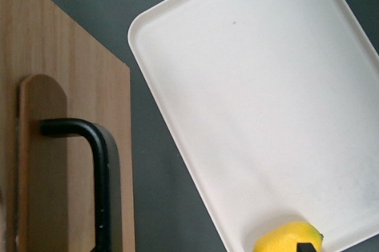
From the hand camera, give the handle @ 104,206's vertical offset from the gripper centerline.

Up 3.0 centimetres.

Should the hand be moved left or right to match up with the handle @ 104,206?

Left.

